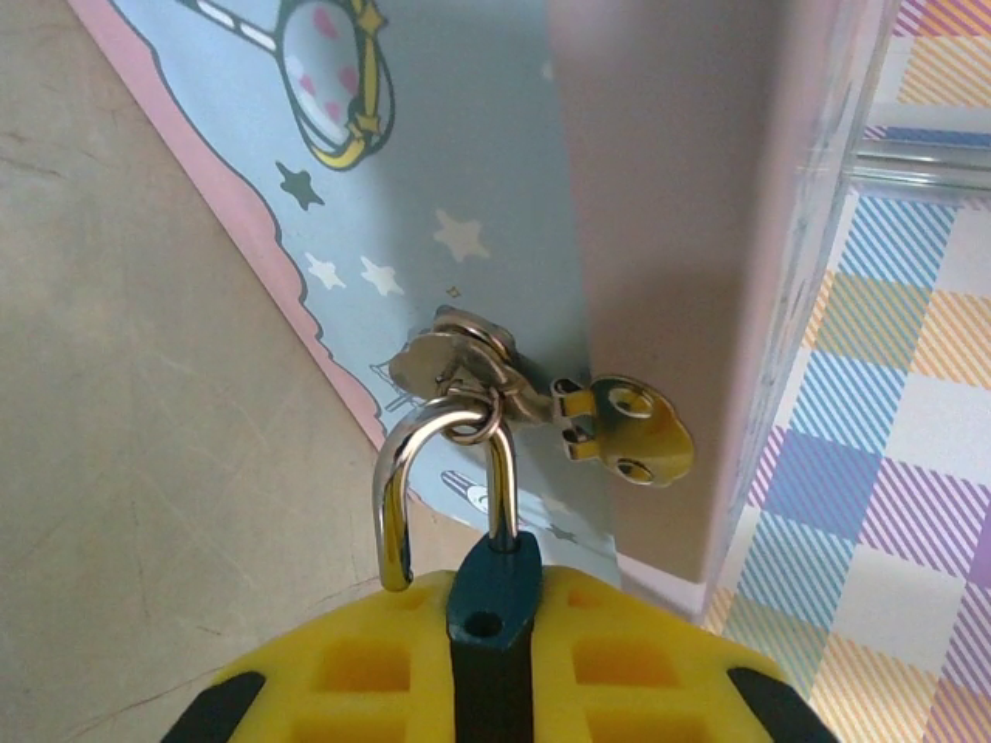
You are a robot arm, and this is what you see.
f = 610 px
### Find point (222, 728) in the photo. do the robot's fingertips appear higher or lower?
higher

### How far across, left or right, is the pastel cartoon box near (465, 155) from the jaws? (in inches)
left by 0.1

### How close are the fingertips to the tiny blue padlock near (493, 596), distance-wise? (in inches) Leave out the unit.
0.7

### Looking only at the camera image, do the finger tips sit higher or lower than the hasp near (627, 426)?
lower

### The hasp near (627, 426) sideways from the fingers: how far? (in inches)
right by 0.6

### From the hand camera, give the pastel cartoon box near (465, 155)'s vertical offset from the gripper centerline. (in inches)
up by 2.6

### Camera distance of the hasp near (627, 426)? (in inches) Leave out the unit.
2.6

